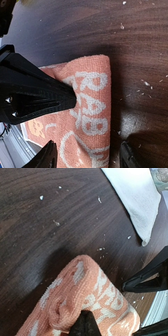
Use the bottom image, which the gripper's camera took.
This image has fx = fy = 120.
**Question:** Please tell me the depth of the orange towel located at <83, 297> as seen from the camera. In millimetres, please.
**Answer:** About 75 millimetres.

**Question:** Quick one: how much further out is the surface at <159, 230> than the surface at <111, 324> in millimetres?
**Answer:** 162 millimetres farther.

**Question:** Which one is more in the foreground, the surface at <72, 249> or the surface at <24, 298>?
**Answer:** the surface at <24, 298>

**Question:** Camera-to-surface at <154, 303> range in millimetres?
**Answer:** It's about 236 millimetres away.

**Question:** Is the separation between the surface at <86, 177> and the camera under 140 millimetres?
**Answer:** yep

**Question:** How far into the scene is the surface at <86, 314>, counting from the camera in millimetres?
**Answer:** Approximately 78 millimetres.

